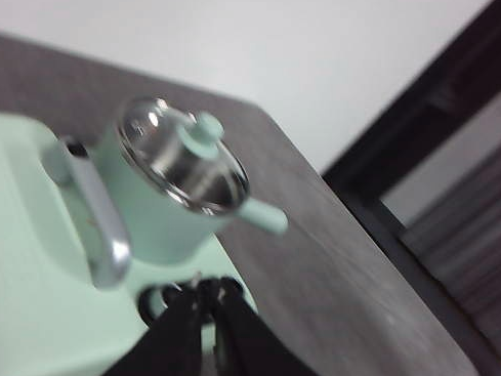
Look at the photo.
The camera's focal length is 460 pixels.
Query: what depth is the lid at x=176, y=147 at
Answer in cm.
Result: Estimated at 44.9 cm.
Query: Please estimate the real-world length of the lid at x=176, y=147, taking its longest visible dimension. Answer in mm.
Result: It comes to about 150 mm.
